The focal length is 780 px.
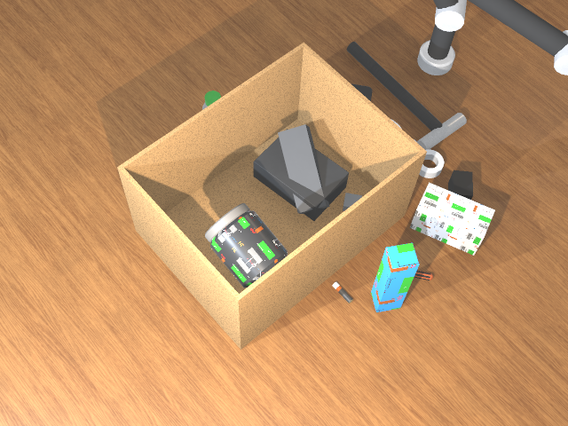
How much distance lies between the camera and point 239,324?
1.23 m

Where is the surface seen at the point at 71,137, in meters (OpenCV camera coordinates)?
(-0.415, -0.148, 1.532)

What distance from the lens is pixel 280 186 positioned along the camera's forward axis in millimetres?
1450

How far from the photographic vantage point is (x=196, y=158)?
1.39 m

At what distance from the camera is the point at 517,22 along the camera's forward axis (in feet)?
4.61

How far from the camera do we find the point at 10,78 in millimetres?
1595

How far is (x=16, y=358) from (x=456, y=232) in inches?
31.08

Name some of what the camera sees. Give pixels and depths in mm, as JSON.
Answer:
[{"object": "block", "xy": [461, 184], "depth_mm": 1454}]

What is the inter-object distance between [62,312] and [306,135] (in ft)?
1.75

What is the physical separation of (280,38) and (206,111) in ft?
1.43

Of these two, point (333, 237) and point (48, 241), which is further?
point (48, 241)

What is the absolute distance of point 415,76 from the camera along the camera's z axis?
5.348 feet

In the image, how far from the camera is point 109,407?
4.207 feet

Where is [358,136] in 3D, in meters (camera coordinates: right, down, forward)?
(0.135, -0.138, 1.411)

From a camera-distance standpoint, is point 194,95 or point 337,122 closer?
point 337,122

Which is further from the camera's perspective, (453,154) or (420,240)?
(453,154)

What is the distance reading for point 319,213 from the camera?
1449mm

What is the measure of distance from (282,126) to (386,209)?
0.31 meters
